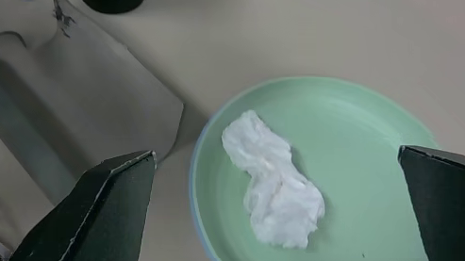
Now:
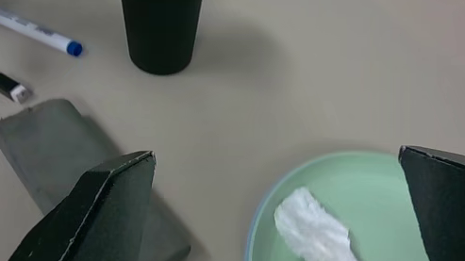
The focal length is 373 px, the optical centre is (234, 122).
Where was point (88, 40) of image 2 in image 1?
out of view
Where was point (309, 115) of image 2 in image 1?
[262, 48]
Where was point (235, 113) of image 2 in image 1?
[188, 48]
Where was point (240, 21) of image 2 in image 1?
out of view
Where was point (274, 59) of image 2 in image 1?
out of view
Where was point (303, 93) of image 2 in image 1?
[257, 28]
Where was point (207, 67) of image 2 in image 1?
[161, 5]
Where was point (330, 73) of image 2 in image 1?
[284, 9]
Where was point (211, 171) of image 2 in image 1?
[164, 101]
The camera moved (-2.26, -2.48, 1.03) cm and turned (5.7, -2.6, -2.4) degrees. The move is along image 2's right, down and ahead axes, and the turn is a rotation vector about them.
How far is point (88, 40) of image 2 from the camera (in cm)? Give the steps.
In image 1: out of view, so can't triangulate
Depth ≈ 32.8 cm
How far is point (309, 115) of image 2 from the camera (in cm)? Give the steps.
In image 1: (262, 48)
Lens distortion: small
Corrected for the turn = (262, 48) rotated by (-5.7, 2.6, 2.4) degrees = (281, 87)
Parallax in x = 281 - 309 = -28 px
Pixels from centre = 281 - 234 = 47 px
Depth = (focal length * move right - pixels from centre * move ahead) / parallax = (373 * (-2.26) - 47 * 1.03) / (-28) = (-842.98 - 48.41) / (-28) = -891.39 / (-28) = 31.8 cm
